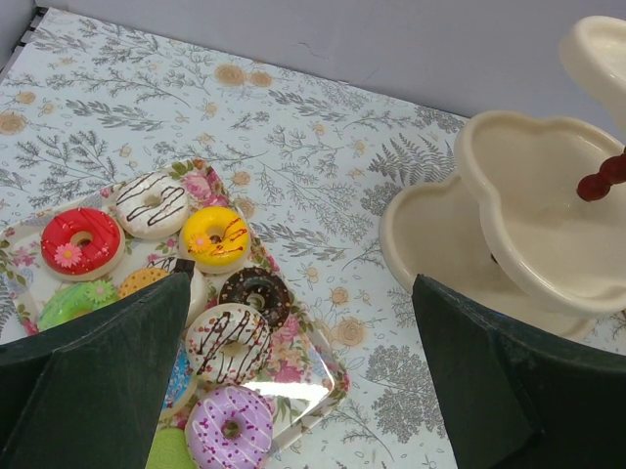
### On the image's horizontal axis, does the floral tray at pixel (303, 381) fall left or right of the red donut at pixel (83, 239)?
right

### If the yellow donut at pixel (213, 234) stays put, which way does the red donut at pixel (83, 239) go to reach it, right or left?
right

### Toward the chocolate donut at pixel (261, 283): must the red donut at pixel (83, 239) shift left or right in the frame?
right

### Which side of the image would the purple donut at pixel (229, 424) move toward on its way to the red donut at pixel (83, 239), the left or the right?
left

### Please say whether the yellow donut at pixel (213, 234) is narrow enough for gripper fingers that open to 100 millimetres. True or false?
true

